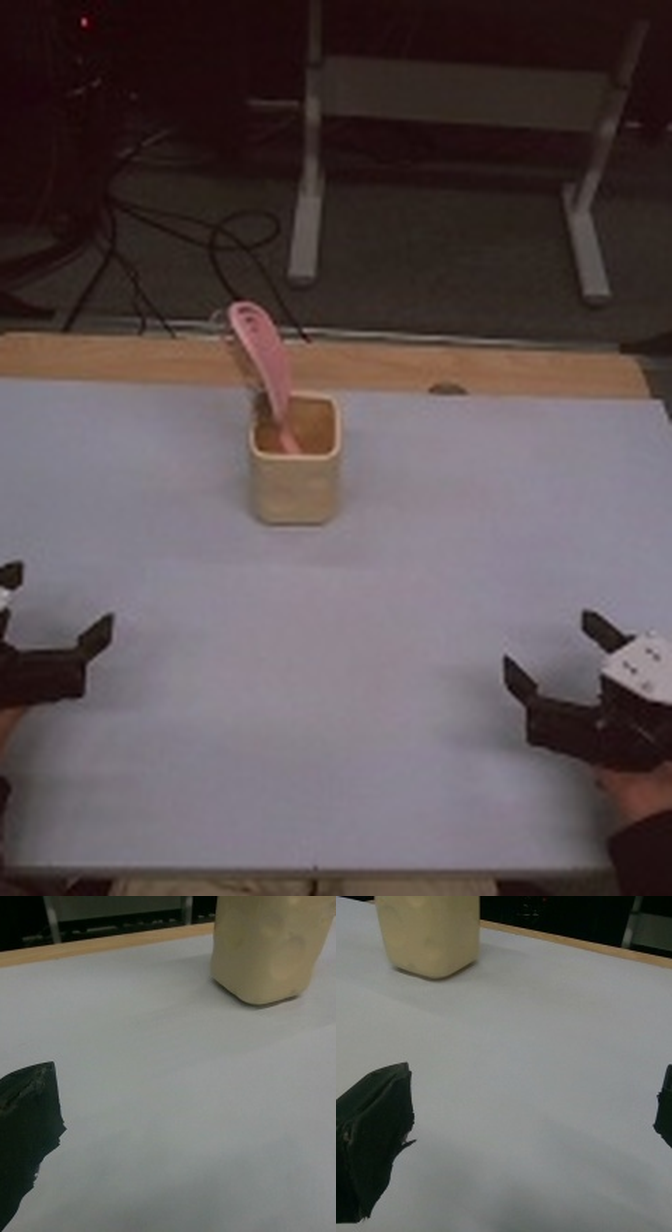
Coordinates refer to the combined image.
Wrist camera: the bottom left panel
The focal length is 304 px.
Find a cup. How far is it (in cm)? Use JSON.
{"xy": [269, 945], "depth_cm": 24.8}
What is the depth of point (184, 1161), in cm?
17.1
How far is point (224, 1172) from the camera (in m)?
0.168
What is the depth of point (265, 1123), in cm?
19.4
